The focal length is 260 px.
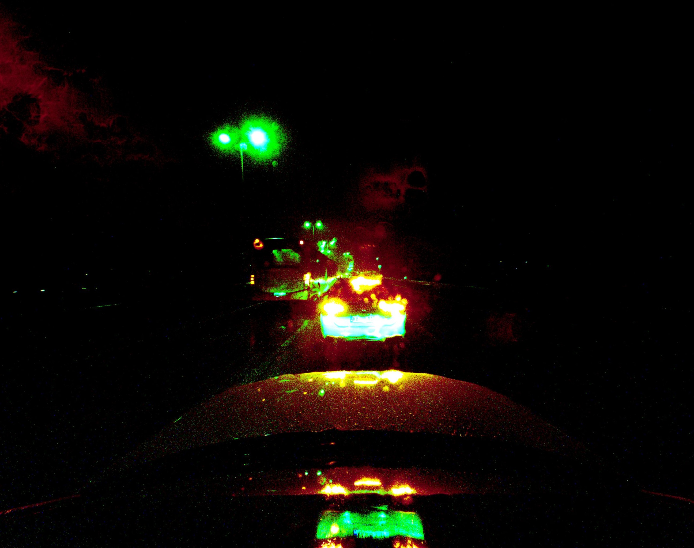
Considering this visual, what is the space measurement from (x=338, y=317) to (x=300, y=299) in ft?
21.1

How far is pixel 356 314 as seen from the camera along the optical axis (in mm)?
4829

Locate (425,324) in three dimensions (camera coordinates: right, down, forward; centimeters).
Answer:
(216, 151, 763)

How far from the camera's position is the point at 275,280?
1094 centimetres

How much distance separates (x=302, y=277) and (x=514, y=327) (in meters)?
7.68

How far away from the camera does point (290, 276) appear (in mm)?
10947

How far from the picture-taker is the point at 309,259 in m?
11.1

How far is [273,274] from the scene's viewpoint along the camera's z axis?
1094 centimetres

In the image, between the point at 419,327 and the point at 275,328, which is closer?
the point at 419,327

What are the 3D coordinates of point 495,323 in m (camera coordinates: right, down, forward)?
(4.27, 1.49, 7.72)

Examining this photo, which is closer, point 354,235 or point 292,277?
point 354,235

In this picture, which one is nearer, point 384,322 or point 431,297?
point 384,322

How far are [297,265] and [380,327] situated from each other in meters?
7.05

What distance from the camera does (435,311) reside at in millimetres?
10061

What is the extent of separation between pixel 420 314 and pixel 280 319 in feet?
18.9

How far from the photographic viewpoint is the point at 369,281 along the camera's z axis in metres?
5.22

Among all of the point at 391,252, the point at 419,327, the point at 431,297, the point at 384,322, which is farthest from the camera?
the point at 391,252

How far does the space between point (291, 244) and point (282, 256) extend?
23.5 inches

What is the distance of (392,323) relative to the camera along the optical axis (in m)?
4.79

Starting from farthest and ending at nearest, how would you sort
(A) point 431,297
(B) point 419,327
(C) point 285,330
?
(A) point 431,297 → (C) point 285,330 → (B) point 419,327

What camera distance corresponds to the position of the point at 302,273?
10981 millimetres

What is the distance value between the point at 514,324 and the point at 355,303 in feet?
17.4

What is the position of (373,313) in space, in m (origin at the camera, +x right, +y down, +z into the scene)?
(0.40, 0.75, 4.85)
